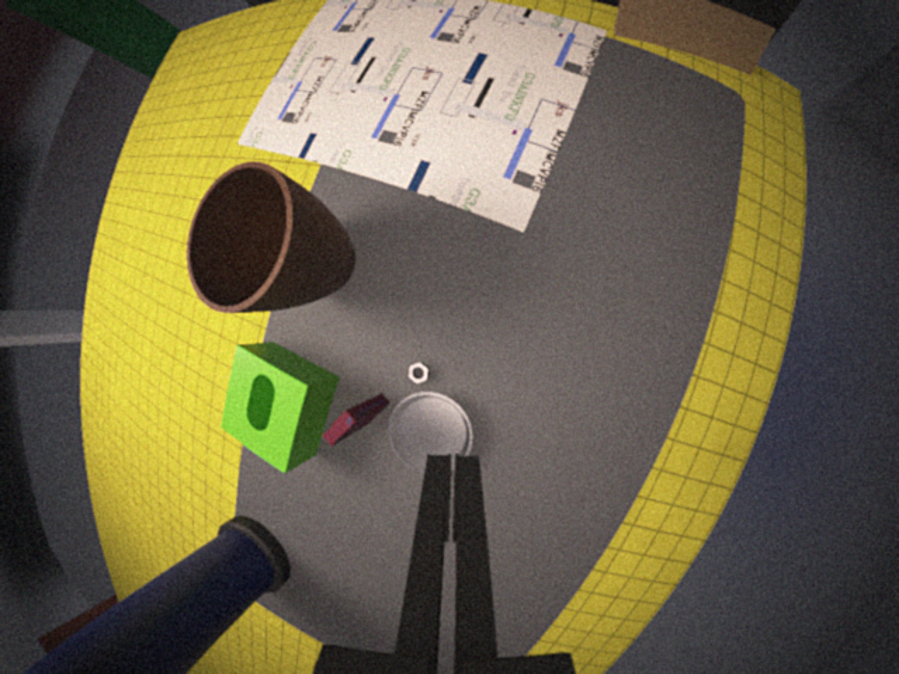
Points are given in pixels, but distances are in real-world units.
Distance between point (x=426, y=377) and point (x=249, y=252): 6.1 inches
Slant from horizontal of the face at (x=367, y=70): 0°
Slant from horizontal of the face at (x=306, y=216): 88°
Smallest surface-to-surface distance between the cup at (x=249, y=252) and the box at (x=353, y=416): 2.8 inches
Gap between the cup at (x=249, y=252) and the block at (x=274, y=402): 1.6 inches
